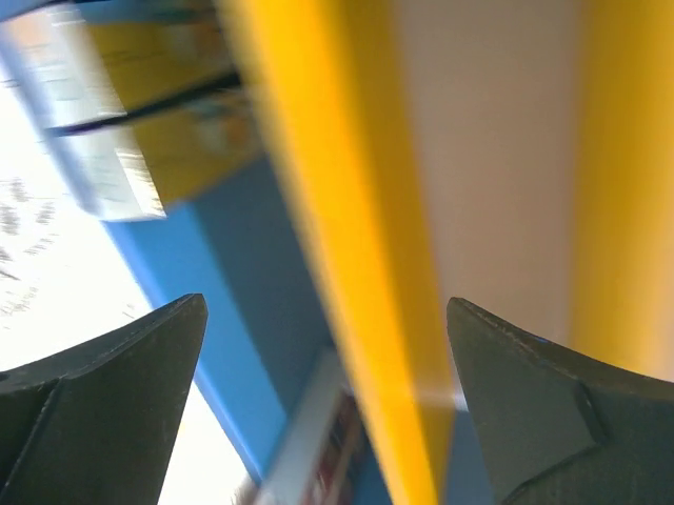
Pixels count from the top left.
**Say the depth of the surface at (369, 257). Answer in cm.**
Around 24.4 cm.

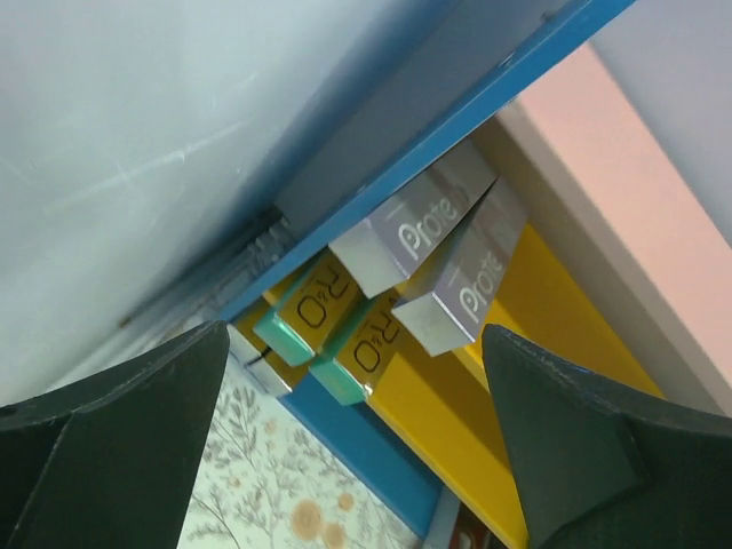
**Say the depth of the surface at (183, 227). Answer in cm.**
Around 30.8 cm.

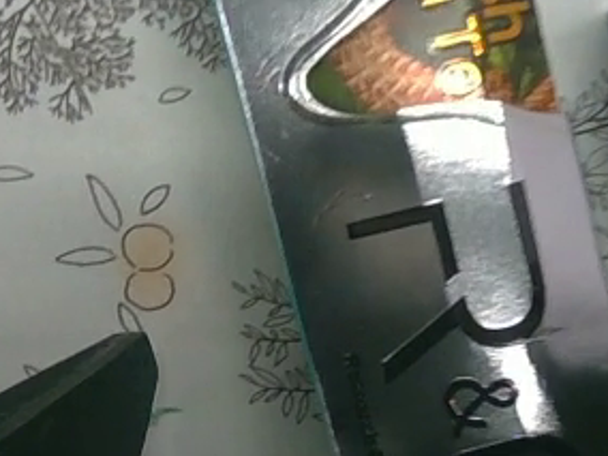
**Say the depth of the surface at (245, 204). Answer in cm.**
Around 16.0 cm.

